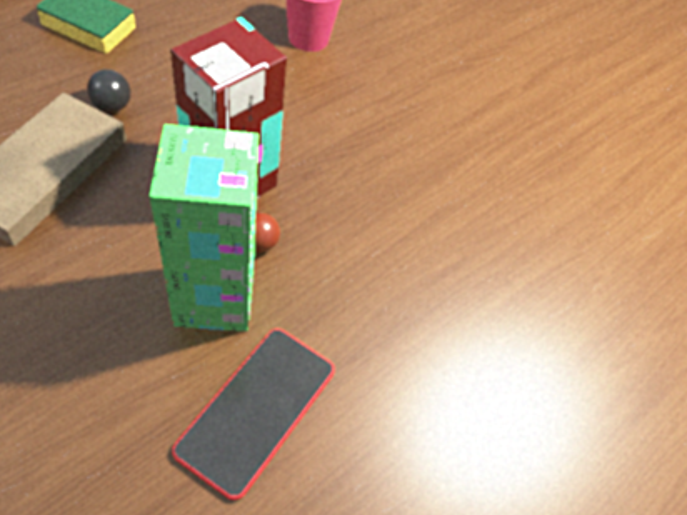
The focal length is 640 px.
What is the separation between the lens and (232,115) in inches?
22.87

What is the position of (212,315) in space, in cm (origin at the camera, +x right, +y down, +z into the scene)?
(-12.1, 5.4, 59.4)

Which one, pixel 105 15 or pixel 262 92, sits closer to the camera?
pixel 262 92

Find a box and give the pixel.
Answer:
(205, 224)

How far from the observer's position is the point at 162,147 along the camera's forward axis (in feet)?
1.57

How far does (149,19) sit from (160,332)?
0.45 metres

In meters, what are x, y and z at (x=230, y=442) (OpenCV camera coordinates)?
(-0.097, 0.160, 0.549)

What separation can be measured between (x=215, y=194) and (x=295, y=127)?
33.9cm

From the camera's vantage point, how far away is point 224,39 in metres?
0.58

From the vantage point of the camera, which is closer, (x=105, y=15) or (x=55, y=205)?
(x=55, y=205)

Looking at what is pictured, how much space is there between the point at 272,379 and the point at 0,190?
1.076 feet

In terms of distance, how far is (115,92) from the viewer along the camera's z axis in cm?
71.9

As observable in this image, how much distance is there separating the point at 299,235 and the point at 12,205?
0.28m

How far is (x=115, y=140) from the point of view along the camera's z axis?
71.3 cm

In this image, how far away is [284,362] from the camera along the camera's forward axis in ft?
1.96

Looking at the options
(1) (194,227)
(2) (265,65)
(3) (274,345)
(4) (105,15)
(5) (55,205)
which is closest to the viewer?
(1) (194,227)

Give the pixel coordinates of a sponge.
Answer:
(85, 17)

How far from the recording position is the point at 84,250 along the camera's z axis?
64.5cm

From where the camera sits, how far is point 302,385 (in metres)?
0.59
